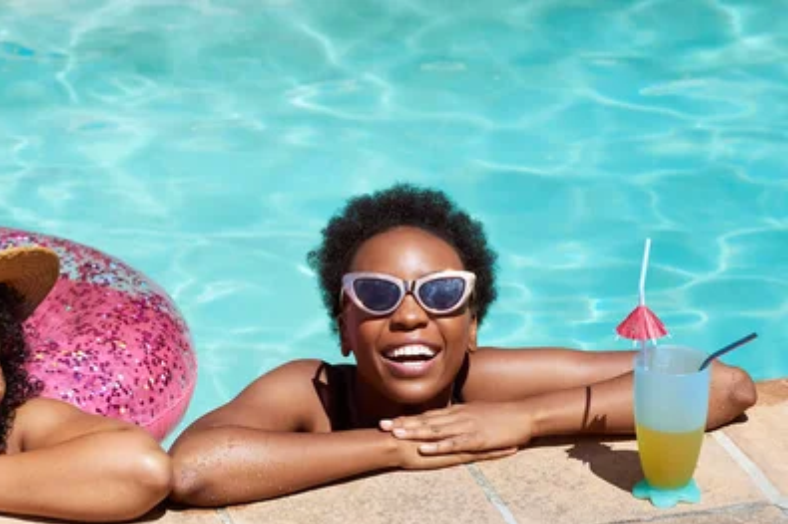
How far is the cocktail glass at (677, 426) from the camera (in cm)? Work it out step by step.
Edge pixels: (672, 345), (672, 506)
True size ≈ 39.1 cm
Size in pixels = 506 - 345 = 161 px
Focal length ≈ 1750 px
Distance = focal length · true size / size in pixels = 1750 · 39.1 / 161 = 425.0 cm
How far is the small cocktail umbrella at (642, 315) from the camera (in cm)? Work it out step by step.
Edge pixels: (651, 238), (619, 336)
True size ≈ 24.4 cm
Size in pixels = √((651 - 619)² + (336 - 238)²) = 103 px
Distance = focal length · true size / size in pixels = 1750 · 24.4 / 103 = 414.6 cm
